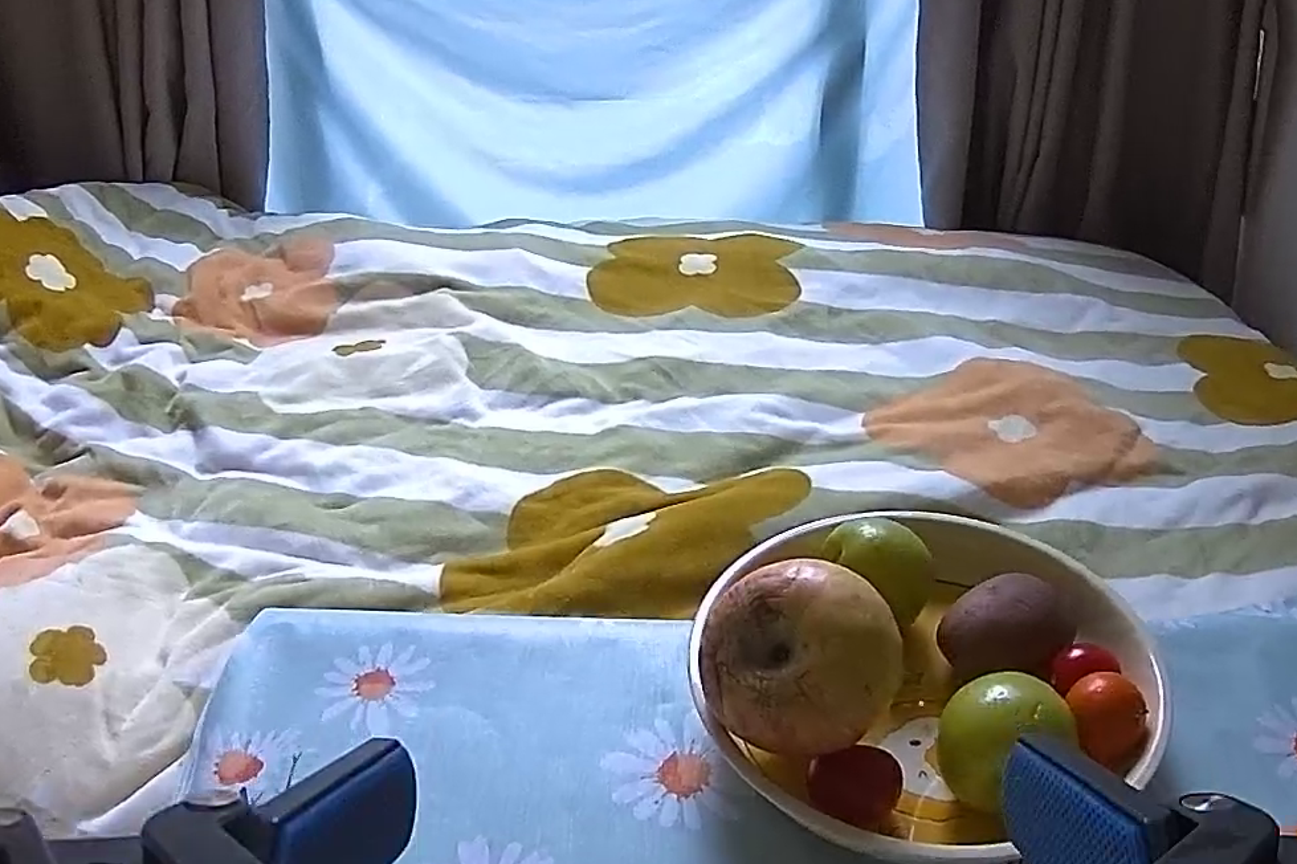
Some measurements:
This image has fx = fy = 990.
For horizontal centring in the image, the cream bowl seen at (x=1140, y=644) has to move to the left.
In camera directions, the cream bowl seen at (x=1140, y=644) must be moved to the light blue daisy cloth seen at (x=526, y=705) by 26.3 cm left, 2.5 cm down and 1.6 cm forward.
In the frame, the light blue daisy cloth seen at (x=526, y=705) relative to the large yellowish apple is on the left.
